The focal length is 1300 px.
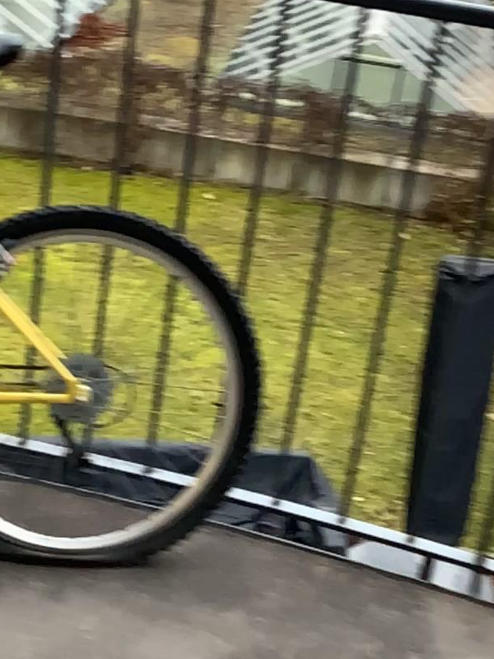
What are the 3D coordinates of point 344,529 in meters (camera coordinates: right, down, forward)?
(0.17, 0.36, 2.41)

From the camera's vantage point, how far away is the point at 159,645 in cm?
214

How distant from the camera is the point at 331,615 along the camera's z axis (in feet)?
7.46

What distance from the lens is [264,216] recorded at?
224 centimetres

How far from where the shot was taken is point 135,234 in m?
2.23

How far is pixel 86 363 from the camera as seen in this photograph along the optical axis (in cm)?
227

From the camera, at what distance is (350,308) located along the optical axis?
7.55 feet

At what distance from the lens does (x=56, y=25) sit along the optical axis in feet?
7.08

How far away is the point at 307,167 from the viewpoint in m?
2.20

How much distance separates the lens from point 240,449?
2356mm

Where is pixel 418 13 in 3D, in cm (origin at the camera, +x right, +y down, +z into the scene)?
(27, -50, 207)

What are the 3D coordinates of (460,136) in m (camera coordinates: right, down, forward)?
(0.35, -0.31, 2.12)
